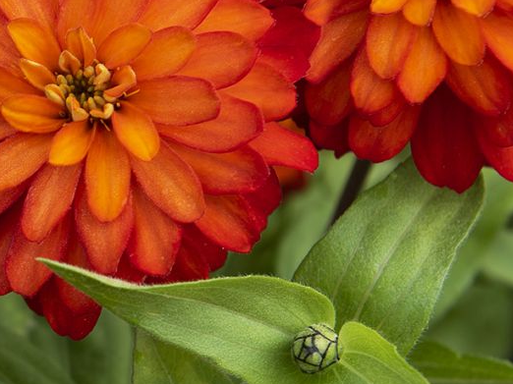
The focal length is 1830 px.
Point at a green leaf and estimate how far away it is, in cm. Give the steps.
Pixel: (218, 320)
Edge pixels: (43, 261), (332, 322)
Size in pixels = sqrt((332 - 43)**2 + (322 - 261)**2) = 295 px
True size ~ 3.9 cm
Distance = focal length * true size / size in pixels = 1830 * 3.9 / 295 = 24.2 cm
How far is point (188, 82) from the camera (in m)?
0.233
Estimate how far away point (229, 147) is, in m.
0.230
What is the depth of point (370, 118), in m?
0.237
